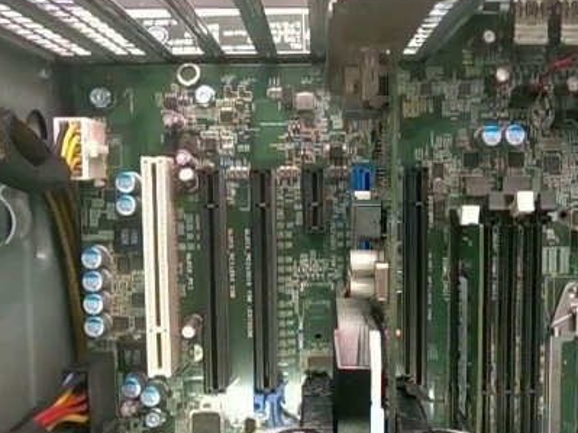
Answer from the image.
How far from the camera would you say point [44, 255] is (cm)?
22.4 centimeters
What distance separates the motherboard at [567, 123] from the camera (cm)?
22.5 centimeters
Say the depth of point [202, 51]. In cm, please.
21.9 centimeters
